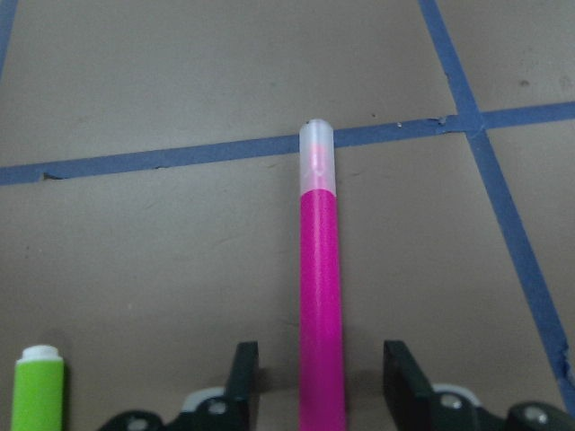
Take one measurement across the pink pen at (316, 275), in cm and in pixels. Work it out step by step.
Physical size ~ 1.5 cm
Edge pixels: (301, 275), (339, 275)
Size in pixels = 339 - 301 = 38 px
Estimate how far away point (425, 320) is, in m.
0.16
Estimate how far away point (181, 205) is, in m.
0.19
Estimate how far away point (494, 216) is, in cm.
18.0
